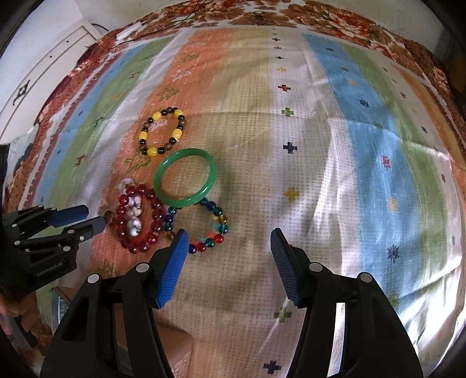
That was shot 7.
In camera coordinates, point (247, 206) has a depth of seventeen centimetres.
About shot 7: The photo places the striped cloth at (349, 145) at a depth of eighteen centimetres.
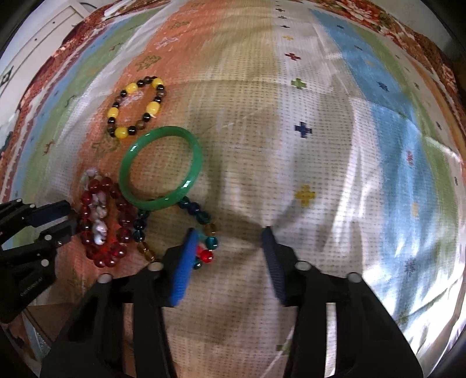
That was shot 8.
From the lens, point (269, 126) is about fourteen centimetres away.
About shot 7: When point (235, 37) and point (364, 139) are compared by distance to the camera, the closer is point (364, 139).
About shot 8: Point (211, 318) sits ten centimetres from the camera.
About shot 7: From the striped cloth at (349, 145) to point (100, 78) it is sixty-six centimetres.
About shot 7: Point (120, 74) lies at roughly thirty-three centimetres from the camera.
